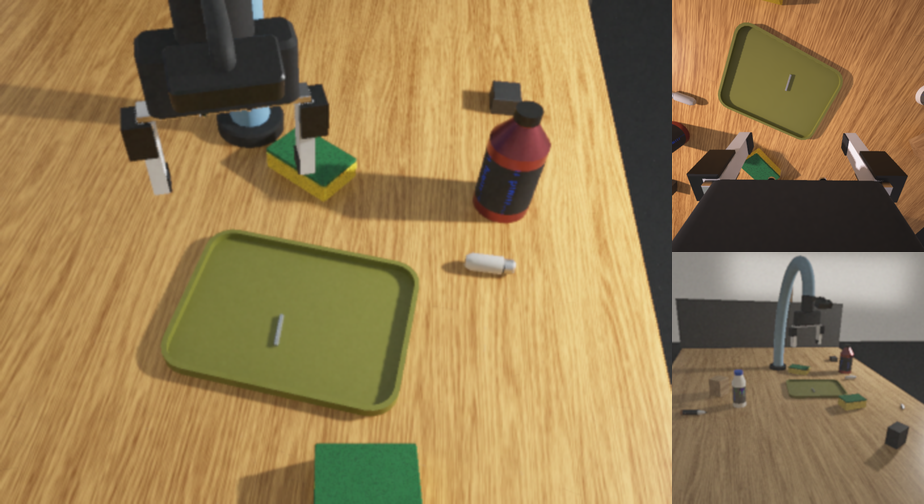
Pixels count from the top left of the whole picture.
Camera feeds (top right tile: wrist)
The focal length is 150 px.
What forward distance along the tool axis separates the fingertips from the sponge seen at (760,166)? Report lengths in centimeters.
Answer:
The sponge seen at (760,166) is 16.0 centimeters ahead.
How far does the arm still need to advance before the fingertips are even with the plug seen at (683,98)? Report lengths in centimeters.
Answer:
The plug seen at (683,98) is 17.6 centimeters ahead.
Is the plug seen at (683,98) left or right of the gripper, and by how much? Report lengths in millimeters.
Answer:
258 millimeters to the left to line up with the plug seen at (683,98).
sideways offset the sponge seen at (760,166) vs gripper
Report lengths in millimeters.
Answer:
98 millimeters to the left, more or less.
